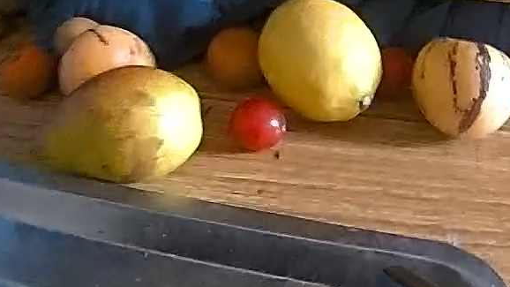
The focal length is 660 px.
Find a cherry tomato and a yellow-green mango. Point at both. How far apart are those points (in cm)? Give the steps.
Cherry tomato: pixel (257, 124), depth ≈ 29.6 cm
Yellow-green mango: pixel (124, 122), depth ≈ 27.4 cm
Offset across the image ≈ 5.8 cm
Depth offset = 29.6 − 27.4 = 2.2 cm
Distance = √(offset across the image² + depth offset²) = √(5.8² + 2.2²) = 6.2 cm
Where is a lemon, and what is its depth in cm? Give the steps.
Location: (318, 57)
Edge pixels: (270, 13), (369, 104)
Size in the image = √((369 − 270)² + (104 − 13)²) = 134 px
Physical size ≈ 6.2 cm
Depth = focal length × physical size ÷ size in the image = 660 × 6.2 ÷ 134 = 30.5 cm
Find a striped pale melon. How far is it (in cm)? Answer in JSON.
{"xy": [466, 86], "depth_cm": 26.1}
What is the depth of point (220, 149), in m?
0.309
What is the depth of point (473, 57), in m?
0.262
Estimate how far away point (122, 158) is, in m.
0.277
